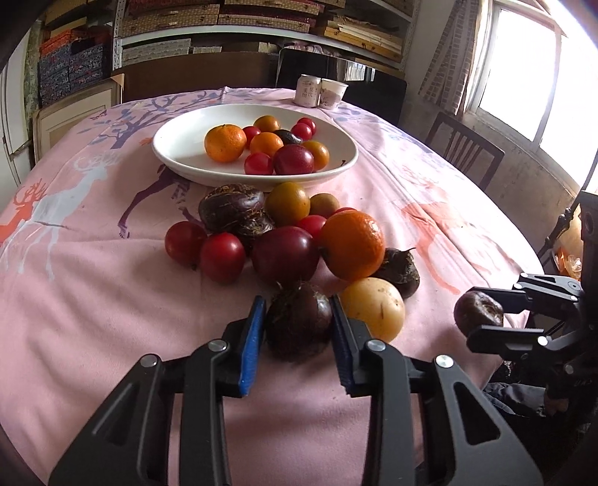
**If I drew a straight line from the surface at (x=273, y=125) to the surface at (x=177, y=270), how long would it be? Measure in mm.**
226 mm

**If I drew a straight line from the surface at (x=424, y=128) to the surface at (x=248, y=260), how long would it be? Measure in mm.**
1709 mm

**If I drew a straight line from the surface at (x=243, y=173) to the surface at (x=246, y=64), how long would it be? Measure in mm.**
1179 mm

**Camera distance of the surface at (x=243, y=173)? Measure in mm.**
231 mm

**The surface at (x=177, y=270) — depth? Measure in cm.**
14 cm

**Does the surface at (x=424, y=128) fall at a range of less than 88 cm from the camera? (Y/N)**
N

